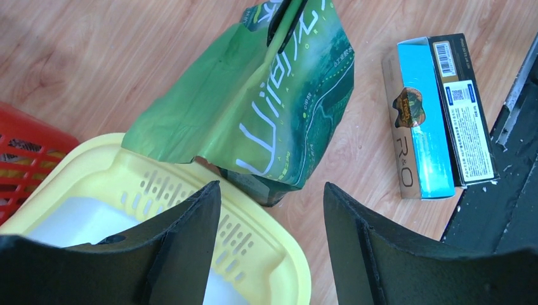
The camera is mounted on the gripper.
Estimate how far the box seen at column 438, row 121 sits to the left or right of the gripper tips. [inches]
right: 7.5 in
Estimate how far the green bag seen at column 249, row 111 sits to the left or right of the gripper tips. [inches]
left: 0.5 in
how far do I still have to push forward to be even with the green bag
[inches]
1.5 in
What distance separates the box seen at column 438, row 121 from the camera, in inches?
12.4 in
